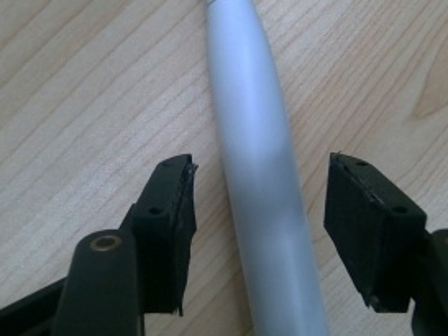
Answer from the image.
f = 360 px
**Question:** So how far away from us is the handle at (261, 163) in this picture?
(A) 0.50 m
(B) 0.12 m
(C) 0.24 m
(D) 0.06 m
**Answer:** (B)

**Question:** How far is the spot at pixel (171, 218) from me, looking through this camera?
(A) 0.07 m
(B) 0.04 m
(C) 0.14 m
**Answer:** (A)

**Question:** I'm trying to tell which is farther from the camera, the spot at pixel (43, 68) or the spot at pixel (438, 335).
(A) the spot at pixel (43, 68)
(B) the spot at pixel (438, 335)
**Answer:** (A)

